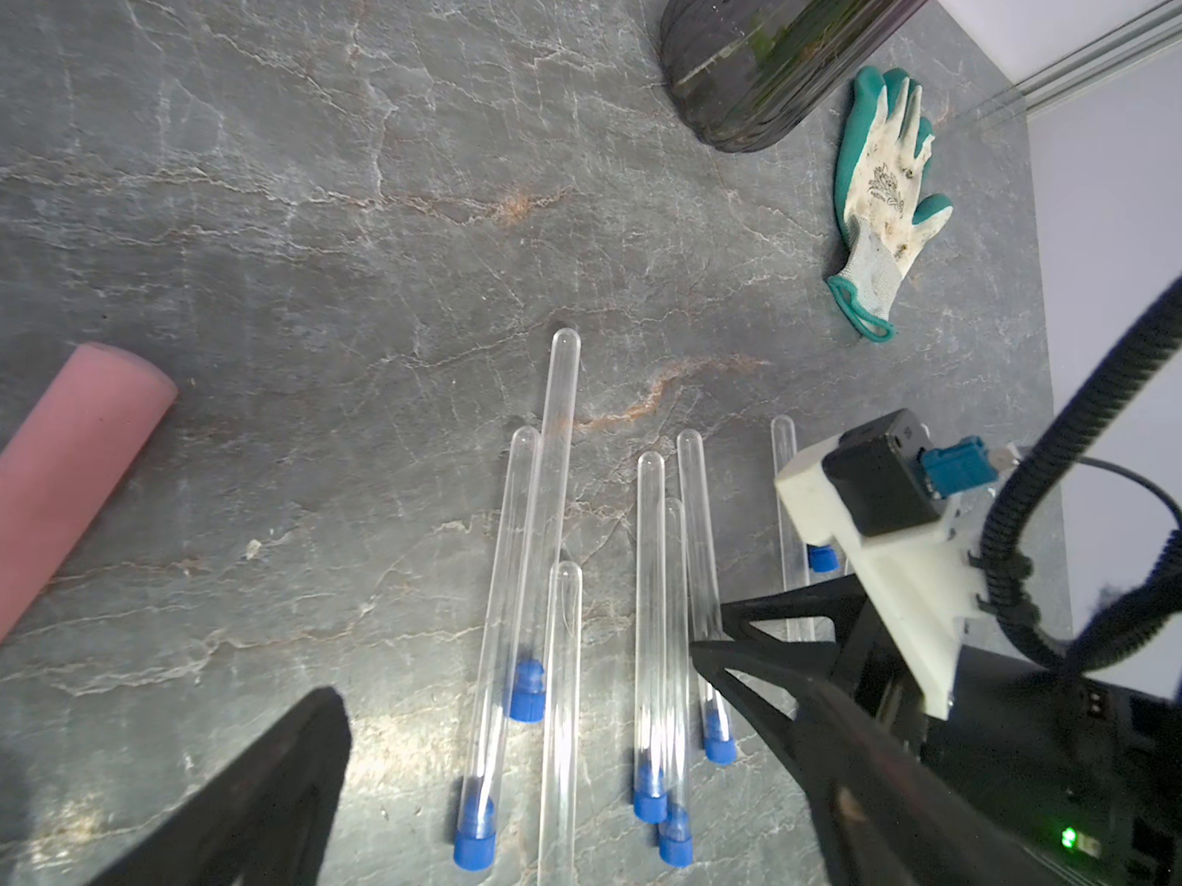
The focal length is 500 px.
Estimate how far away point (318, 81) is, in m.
0.195
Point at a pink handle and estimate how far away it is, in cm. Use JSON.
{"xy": [32, 506], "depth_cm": 13.1}
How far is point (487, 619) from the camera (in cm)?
20.8
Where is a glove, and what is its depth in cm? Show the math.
Pixel: (884, 154)
Edge pixels: (881, 341), (903, 71)
Span in pixels = √((903 - 881)² + (341 - 71)²) = 271 px
Actual span ≈ 20.7 cm
Depth = focal length × actual span / span in pixels = 500 × 20.7 / 271 = 38.2 cm
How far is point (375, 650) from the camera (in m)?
0.187
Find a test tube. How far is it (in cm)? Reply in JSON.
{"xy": [547, 506], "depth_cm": 22.8}
